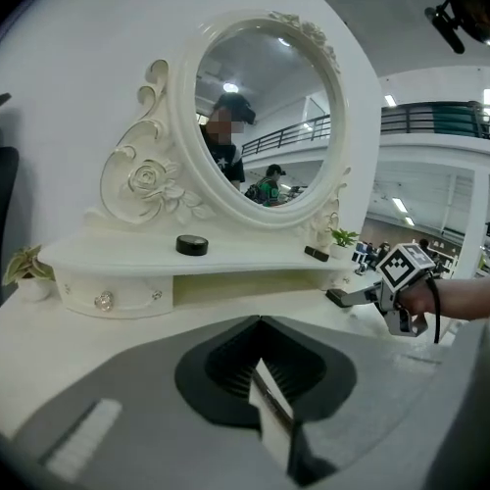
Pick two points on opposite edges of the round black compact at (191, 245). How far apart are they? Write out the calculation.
Actual span ~ 4.7 cm
Opposite edges: (175, 243), (206, 247)
Span in the image = sqrt((206 - 175)**2 + (247 - 243)**2) = 31 px
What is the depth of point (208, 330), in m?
0.080
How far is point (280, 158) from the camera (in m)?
3.931
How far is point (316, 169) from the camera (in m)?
3.418
